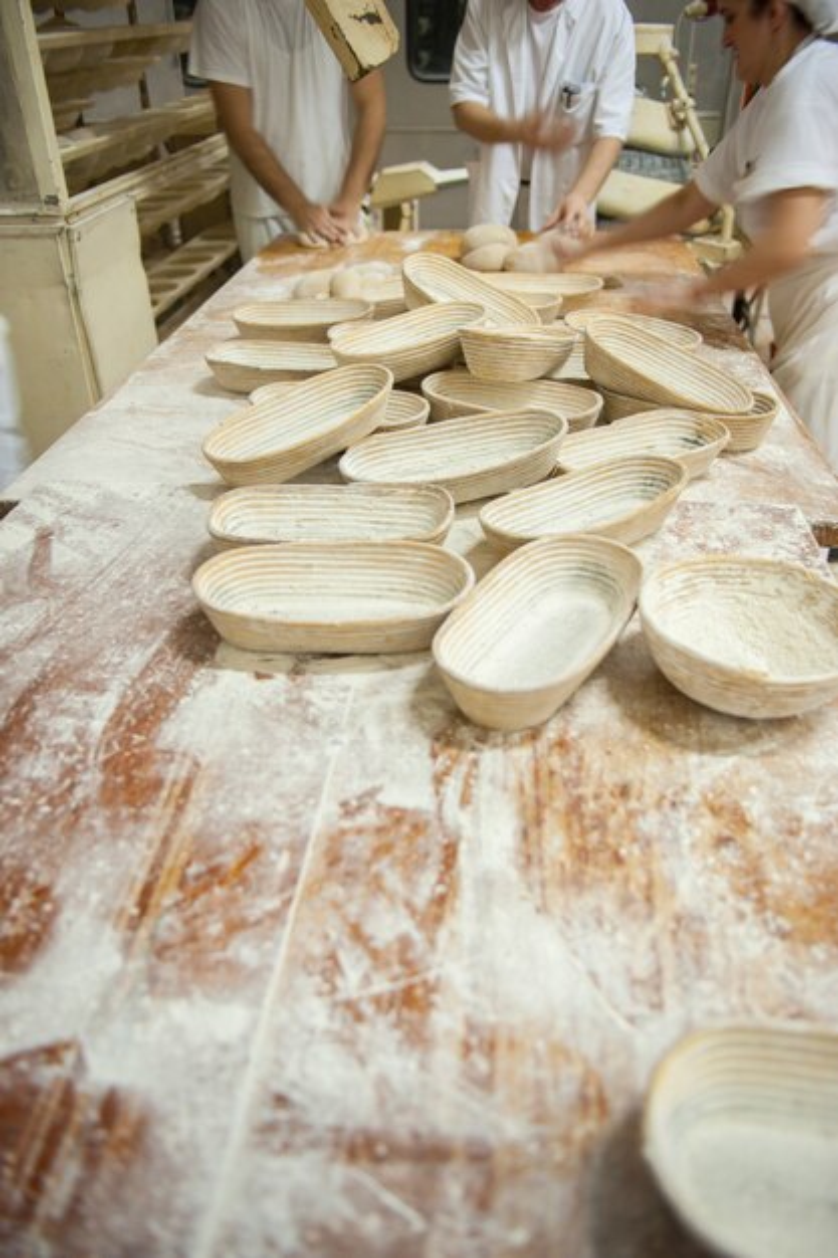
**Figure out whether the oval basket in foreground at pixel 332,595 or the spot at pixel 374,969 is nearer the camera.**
The spot at pixel 374,969

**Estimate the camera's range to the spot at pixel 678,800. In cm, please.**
~102.4 cm

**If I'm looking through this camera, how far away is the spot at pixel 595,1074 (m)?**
~0.879 m

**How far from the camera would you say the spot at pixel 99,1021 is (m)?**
~0.901 m

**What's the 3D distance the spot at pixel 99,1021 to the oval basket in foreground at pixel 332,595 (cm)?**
~49.4 cm

